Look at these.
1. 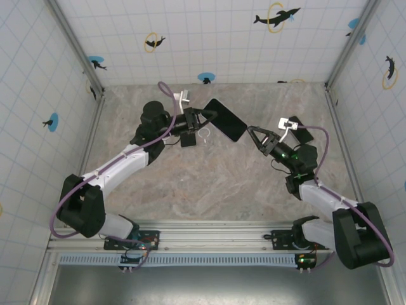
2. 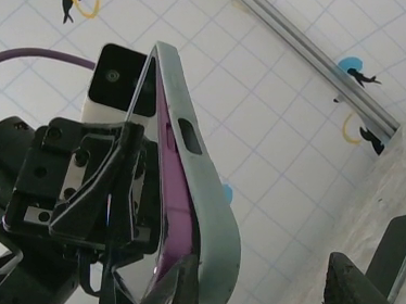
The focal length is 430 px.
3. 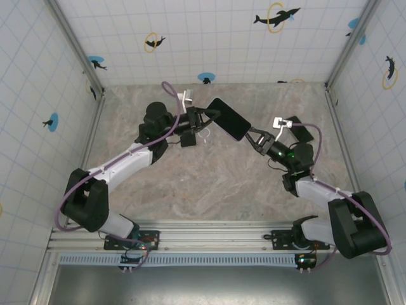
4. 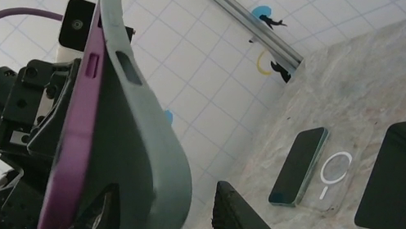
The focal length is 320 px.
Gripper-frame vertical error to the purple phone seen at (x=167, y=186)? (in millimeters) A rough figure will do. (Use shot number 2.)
up: 6

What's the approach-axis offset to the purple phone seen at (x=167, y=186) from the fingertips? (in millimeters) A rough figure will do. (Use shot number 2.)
26

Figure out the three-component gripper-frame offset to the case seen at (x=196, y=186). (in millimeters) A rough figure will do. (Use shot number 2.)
left: 18, up: 5, forward: 28

